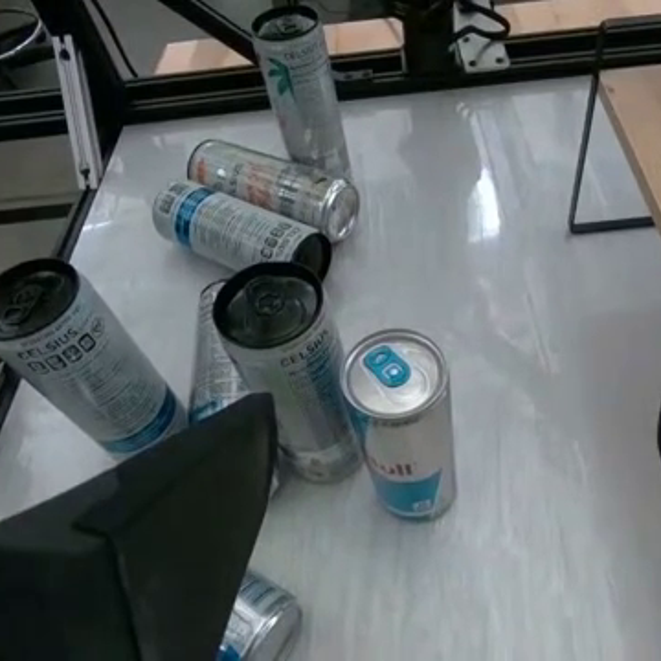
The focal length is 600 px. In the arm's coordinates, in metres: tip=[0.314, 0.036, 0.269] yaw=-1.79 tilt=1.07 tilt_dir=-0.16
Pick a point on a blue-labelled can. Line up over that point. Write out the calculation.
Blue-labelled can: at (393, 379)
Spot straight below the gripper: below the image
Gap right in the image ~ -0.035 m
Gap up in the image ~ 0.108 m
Image right, in the arm's axes = (cos(yaw), sin(yaw)) = (cos(-1.79), sin(-1.79)) = (-0.217, -0.976)
Image up, in the arm's axes = (-sin(yaw), cos(yaw)) = (0.976, -0.217)
Move = gap right * image right + gap up * image up = -0.035 * (-0.217, -0.976) + 0.108 * (0.976, -0.217) = (0.113, 0.011) m
New position = tip + move = (0.314, 0.036) + (0.113, 0.011) = (0.427, 0.047) m
Length of the move = sqrt(0.113**2 + 0.011**2) = 0.114 m
Lined up before moving (within 0.02 m)? 0.114 >= 0.02, so no
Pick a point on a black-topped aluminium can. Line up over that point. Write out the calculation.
Black-topped aluminium can: at (46, 324)
Spot straight below the gripper: below the image
Gap right in the image ~ -0.205 m
Gap up in the image ~ 0.134 m
Image right, in the arm's axes = (cos(yaw), sin(yaw)) = (cos(-1.79), sin(-1.79)) = (-0.217, -0.976)
Image up, in the arm's axes = (-sin(yaw), cos(yaw)) = (0.976, -0.217)
Move = gap right * image right + gap up * image up = -0.205 * (-0.217, -0.976) + 0.134 * (0.976, -0.217) = (0.175, 0.171) m
New position = tip + move = (0.314, 0.036) + (0.175, 0.171) = (0.489, 0.207) m
Length of the move = sqrt(0.175**2 + 0.171**2) = 0.245 m
Lined up before moving (within 0.02 m)? 0.245 >= 0.02, so no
